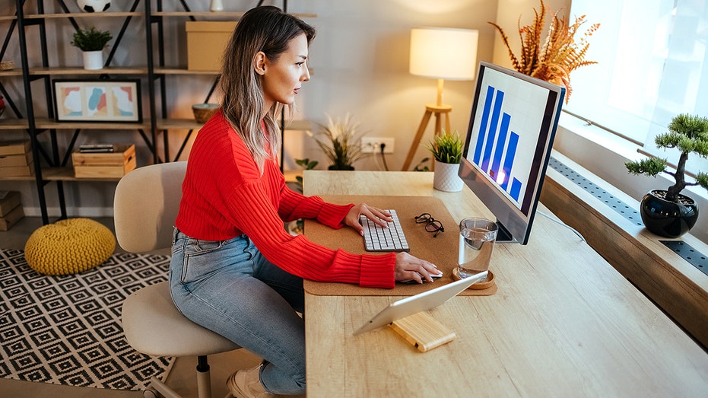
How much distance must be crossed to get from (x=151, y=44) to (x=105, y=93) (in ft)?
1.33

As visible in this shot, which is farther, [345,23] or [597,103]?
[345,23]

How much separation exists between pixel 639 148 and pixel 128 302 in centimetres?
166

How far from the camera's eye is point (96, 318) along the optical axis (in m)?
2.51

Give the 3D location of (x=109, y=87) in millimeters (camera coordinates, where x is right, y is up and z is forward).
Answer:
(-1328, 606, 3303)

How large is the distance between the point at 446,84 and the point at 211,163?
2.37m

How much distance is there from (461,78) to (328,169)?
0.92 metres

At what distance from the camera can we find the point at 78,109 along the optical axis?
3.31 metres

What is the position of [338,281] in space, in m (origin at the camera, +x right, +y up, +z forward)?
(-0.03, -0.18, 1.32)

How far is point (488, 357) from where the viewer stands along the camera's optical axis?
1058mm

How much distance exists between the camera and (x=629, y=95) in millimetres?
2314

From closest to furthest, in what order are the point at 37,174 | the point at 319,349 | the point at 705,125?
the point at 319,349 < the point at 705,125 < the point at 37,174

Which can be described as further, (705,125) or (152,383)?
(152,383)

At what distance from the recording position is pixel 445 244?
152 cm

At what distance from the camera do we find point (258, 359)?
2.30 m

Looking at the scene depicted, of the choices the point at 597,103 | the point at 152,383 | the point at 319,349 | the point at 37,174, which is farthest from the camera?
the point at 37,174

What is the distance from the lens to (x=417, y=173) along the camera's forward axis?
2176 mm

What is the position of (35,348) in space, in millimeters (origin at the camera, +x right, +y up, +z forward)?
(-1205, -564, 2305)

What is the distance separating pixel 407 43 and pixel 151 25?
1.41 m

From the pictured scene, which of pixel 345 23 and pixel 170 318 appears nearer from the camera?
pixel 170 318

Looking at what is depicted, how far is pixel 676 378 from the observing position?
1020 mm

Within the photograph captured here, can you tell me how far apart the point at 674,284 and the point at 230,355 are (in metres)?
1.55

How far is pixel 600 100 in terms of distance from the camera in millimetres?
2498
